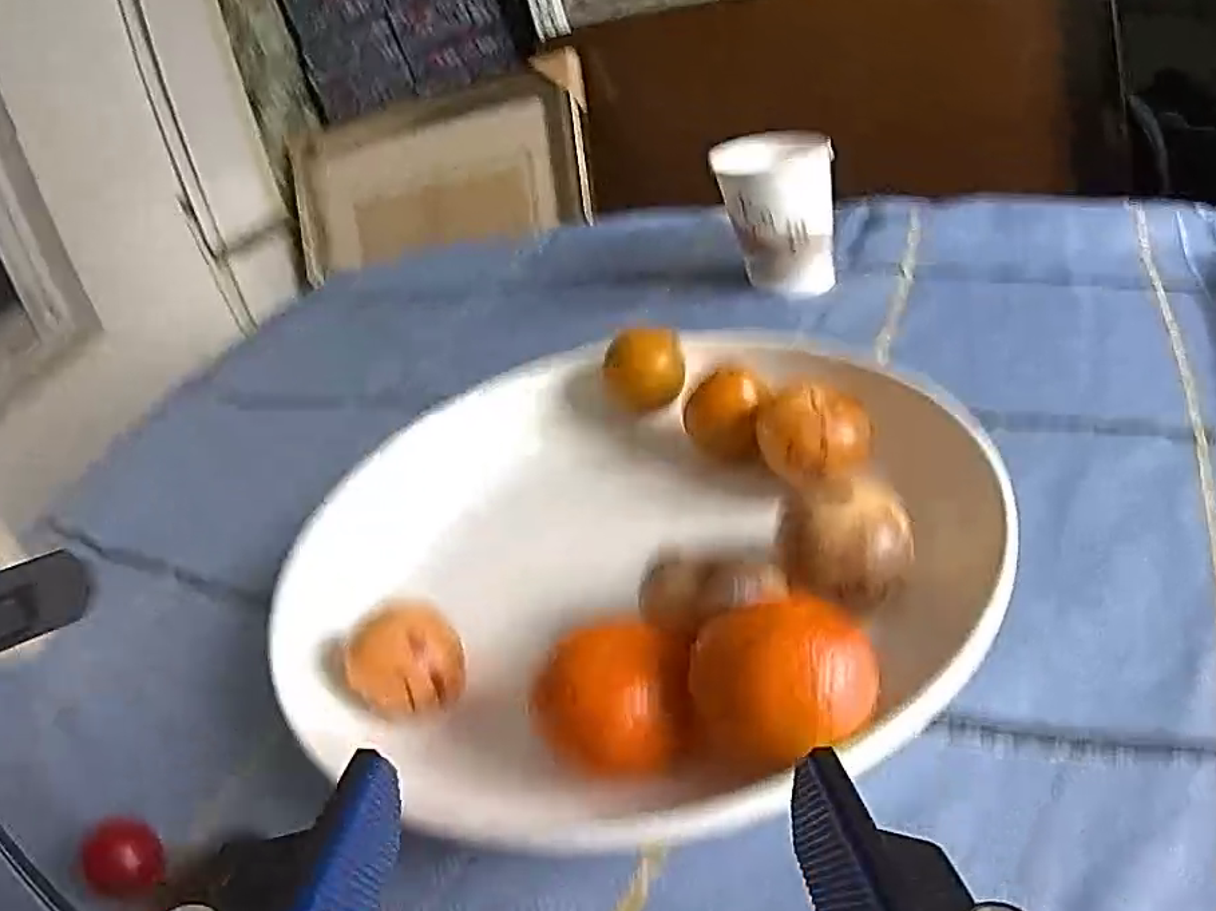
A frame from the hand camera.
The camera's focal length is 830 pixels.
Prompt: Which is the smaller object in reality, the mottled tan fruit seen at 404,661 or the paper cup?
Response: the mottled tan fruit

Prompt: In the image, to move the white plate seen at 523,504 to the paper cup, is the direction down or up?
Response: up

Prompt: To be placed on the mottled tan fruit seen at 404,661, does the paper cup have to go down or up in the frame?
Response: down

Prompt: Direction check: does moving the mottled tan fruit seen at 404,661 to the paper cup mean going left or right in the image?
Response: right

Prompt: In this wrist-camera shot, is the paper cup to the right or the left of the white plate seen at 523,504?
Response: right

